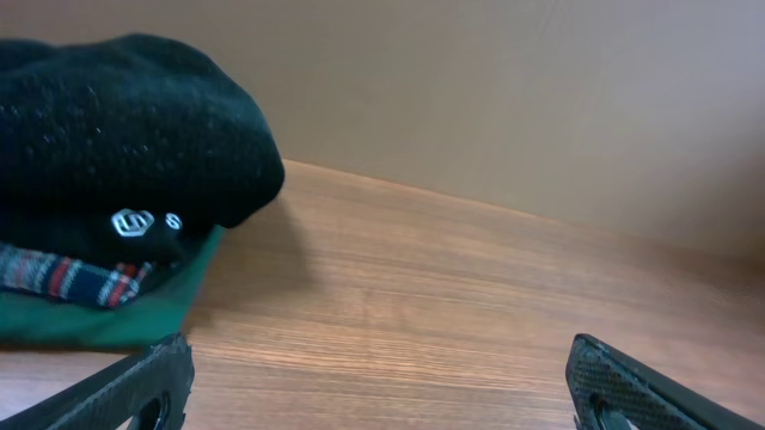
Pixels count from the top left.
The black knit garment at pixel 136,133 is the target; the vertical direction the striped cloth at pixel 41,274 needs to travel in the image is up.
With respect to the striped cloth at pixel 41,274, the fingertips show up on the right side of the frame.
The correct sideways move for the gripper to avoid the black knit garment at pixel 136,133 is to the right.
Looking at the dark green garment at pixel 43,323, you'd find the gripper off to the right in this shot.
